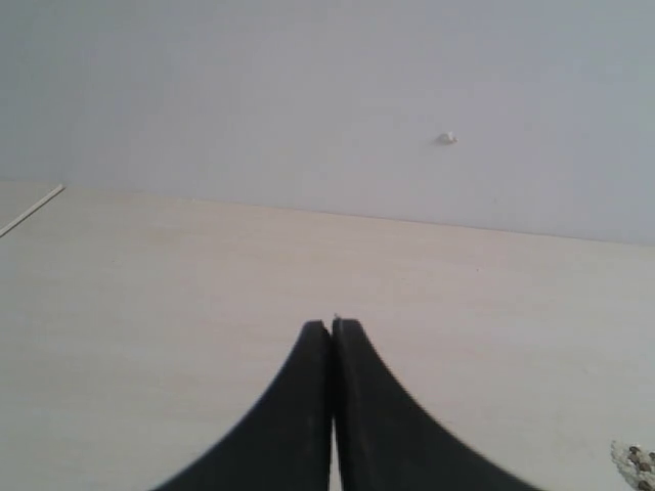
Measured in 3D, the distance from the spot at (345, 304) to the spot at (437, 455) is 467 mm.
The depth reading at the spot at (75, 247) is 589 mm.
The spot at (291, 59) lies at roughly 618 mm from the camera.
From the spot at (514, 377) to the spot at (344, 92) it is 381 mm.
